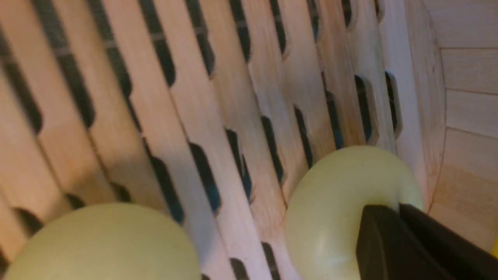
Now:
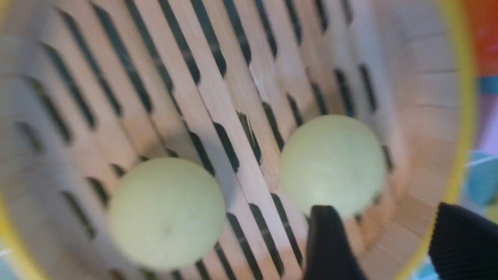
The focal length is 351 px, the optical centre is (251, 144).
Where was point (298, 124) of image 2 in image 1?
[305, 148]
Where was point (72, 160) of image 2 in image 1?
out of view
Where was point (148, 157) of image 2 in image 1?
[79, 197]
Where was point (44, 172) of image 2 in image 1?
out of view
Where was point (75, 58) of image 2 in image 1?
out of view
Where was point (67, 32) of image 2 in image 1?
out of view
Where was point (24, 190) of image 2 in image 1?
out of view
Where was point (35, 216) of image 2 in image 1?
out of view
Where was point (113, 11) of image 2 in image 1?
out of view
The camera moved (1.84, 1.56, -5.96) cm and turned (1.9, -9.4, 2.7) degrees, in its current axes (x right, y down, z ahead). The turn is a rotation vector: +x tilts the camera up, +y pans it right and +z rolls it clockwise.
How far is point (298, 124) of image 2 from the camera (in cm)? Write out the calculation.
In image 1: (305, 148)
Lens distortion: small
Without the rotation = (305, 148) rotated by (-1.9, 9.4, -2.7) degrees = (367, 156)
Disparity in x = 367 - 298 = 69 px
Pixels from centre = 367 - 251 = 116 px
Depth = (focal length * move right - pixels from centre * move ahead) / disparity = (351 * 1.84 - 116 * (-5.96)) / 69 = (645.84 - (-691.36)) / 69 = 1337.2 / 69 = 19.4 cm
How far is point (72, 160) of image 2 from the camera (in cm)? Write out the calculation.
In image 1: out of view, so can't triangulate
Estimated depth: about 17.2 cm
